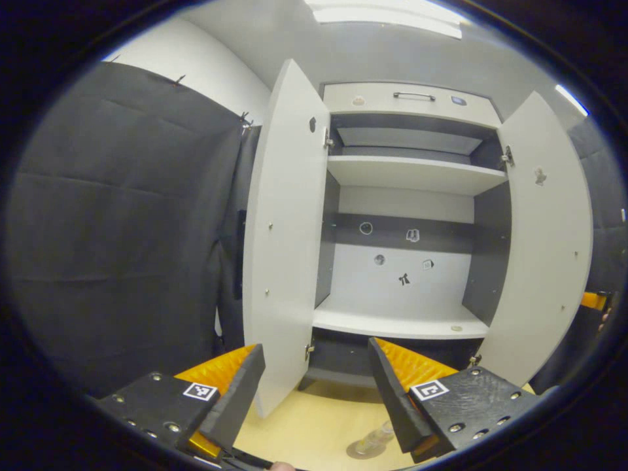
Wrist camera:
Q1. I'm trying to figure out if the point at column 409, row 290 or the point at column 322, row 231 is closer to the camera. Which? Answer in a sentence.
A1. Of the point at column 409, row 290 and the point at column 322, row 231, the one in front from the camera's view is the point at column 322, row 231.

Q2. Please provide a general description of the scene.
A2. A wide-angle view shows a white and dark grey cabinet with both doors open, revealing mostly empty shelves and several small stickers or markings. Two gripper fingers with orange inner surfaces and black-and-white square markers extend into the lower part of the view. A black curtain hangs on the left, and a pale yellow surface lies below the cabinet.

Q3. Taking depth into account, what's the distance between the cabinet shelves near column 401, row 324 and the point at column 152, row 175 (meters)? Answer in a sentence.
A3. From the cabinet shelves near column 401, row 324 to the point at column 152, row 175 it is 1.126 m.

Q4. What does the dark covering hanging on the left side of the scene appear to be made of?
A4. Black fabric

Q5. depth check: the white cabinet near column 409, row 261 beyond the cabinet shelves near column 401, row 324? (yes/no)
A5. Yes

